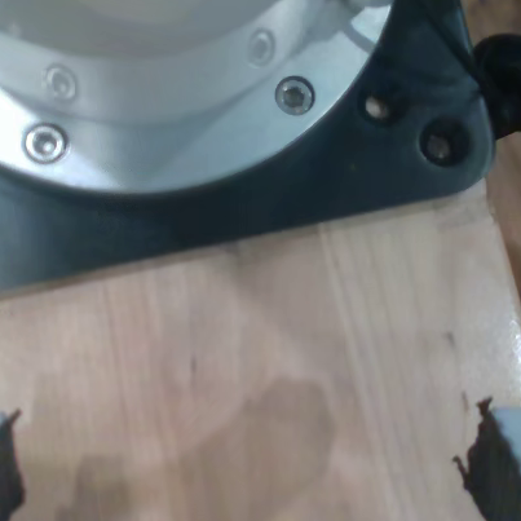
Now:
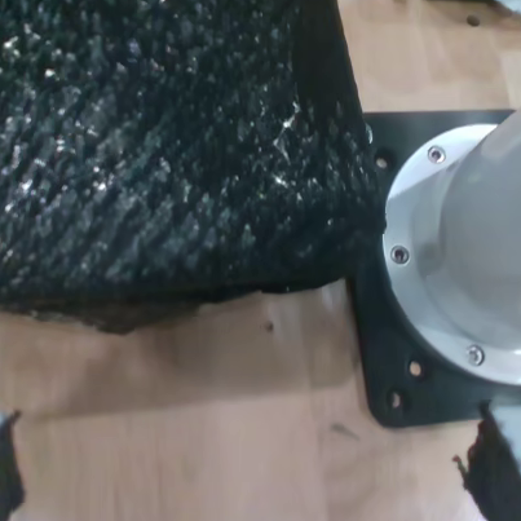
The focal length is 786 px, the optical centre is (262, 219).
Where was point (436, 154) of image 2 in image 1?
out of view
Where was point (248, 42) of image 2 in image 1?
out of view
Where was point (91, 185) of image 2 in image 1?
out of view
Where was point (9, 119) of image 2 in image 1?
out of view
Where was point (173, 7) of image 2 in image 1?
out of view
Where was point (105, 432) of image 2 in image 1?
out of view
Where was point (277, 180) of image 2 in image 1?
out of view
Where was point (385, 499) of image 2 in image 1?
out of view
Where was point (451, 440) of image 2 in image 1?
[42, 315]
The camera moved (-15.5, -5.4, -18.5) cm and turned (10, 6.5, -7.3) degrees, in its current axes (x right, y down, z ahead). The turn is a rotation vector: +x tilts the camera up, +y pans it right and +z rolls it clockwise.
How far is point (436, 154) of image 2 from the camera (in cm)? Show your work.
Same point in image 1: out of view, so can't triangulate
Depth by eye ≈ 37.0 cm
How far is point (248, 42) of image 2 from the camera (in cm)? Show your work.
Same point in image 1: out of view, so can't triangulate
Depth by eye ≈ 27.3 cm
